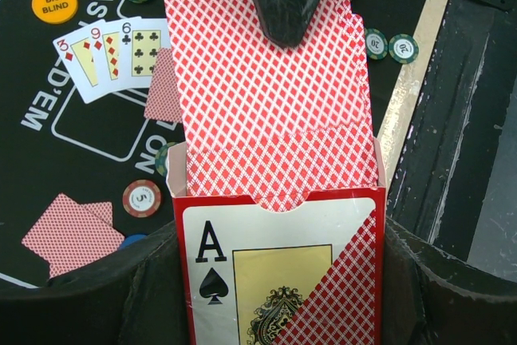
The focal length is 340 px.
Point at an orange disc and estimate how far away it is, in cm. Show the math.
Position in the image: (53, 3)
Edges: (31, 4), (78, 4)
Span in pixels = 78 - 31 = 47 px
Physical span ≈ 5.3 cm
Depth = focal length × physical span / span in pixels = 340 × 5.3 / 47 = 38.3 cm
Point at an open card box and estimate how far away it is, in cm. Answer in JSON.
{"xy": [314, 297], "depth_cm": 10.9}
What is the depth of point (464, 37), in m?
0.45
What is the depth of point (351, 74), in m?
0.12
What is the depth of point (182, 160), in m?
0.11
